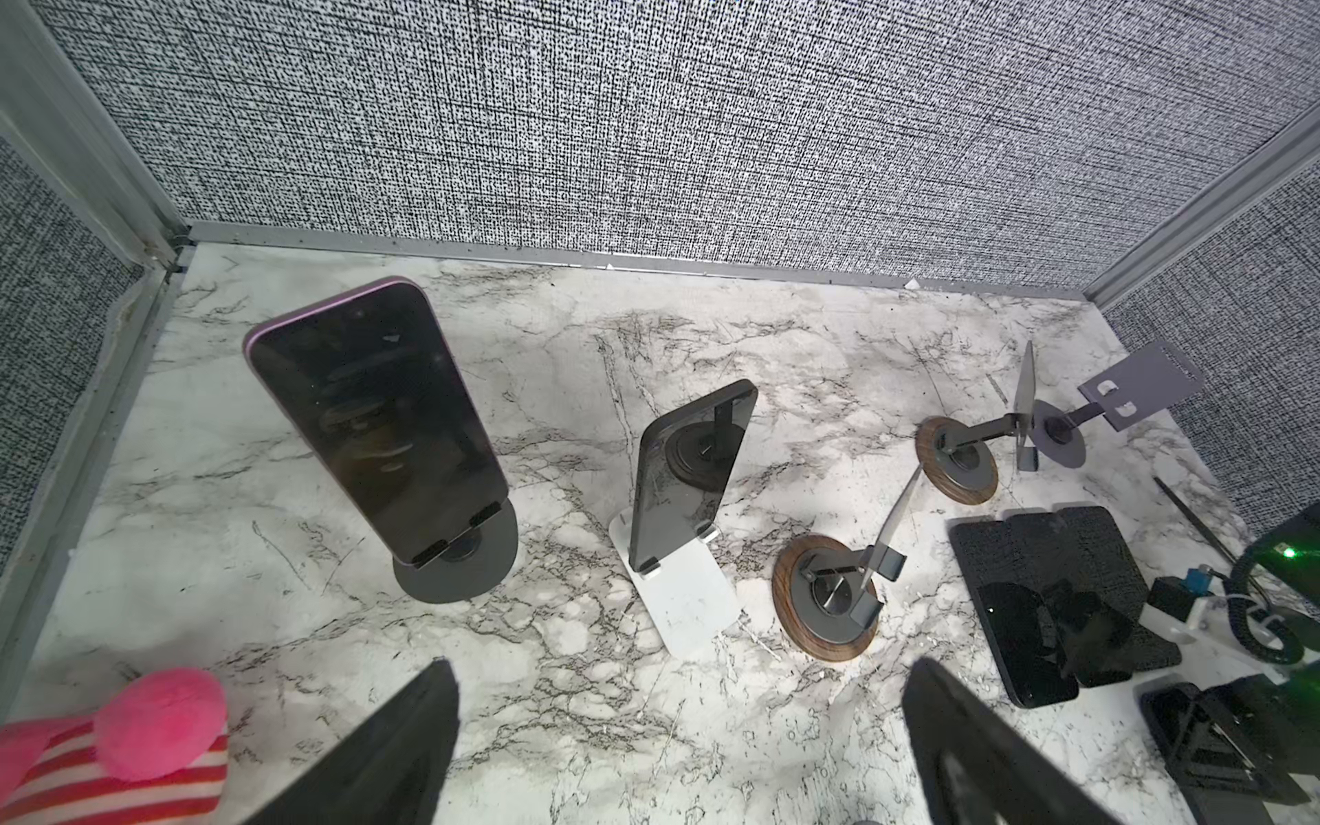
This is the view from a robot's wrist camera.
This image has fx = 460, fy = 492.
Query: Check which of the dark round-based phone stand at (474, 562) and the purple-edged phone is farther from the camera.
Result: the dark round-based phone stand
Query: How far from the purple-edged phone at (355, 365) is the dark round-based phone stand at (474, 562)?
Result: 173mm
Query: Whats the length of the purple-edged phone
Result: 147mm
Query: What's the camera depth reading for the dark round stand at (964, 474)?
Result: 475mm
